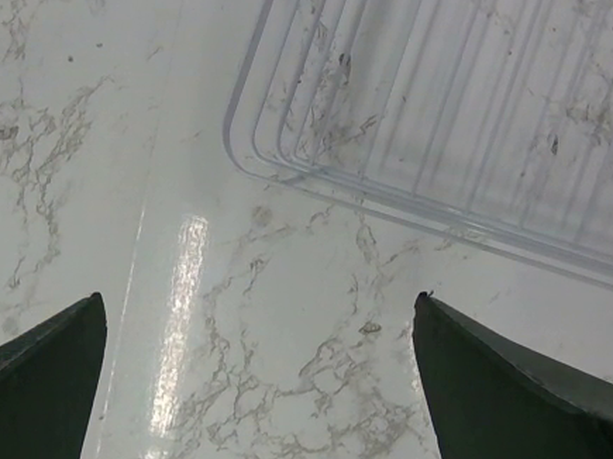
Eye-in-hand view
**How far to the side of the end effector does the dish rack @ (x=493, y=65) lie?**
Right 13.7 cm.

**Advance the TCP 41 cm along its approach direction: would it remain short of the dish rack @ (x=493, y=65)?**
No.

